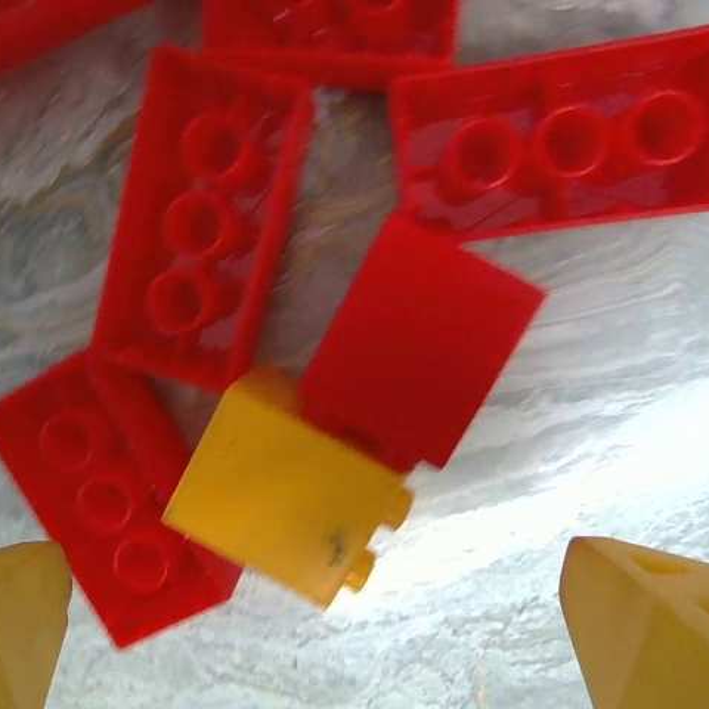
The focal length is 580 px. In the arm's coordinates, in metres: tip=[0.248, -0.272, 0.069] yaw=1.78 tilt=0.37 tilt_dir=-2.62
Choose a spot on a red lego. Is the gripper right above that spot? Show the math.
Red lego: at (632, 129)
Going straight down, the gripper lands at: (324, 525)
Error right in the image ≈ 0.056 m
Error up in the image ≈ 0.074 m
Image right, in the arm's axes = (cos(yaw), sin(yaw)) = (cos(1.78), sin(1.78)) = (-0.208, 0.978)
Image up, in the arm's axes = (-sin(yaw), cos(yaw)) = (-0.978, -0.208)
Move = error right × image right + error up × image up = 0.056 × (-0.208, 0.978) + 0.074 × (-0.978, -0.208) = (-0.084, 0.039) m
Goal = tip + move = (0.248, -0.272) + (-0.084, 0.039) = (0.164, -0.233) m
Distance to move = √((-0.084)² + 0.039²) = 0.093 m
Lined up (within 0.02 m)? 0.093 ≥ 0.02, so no
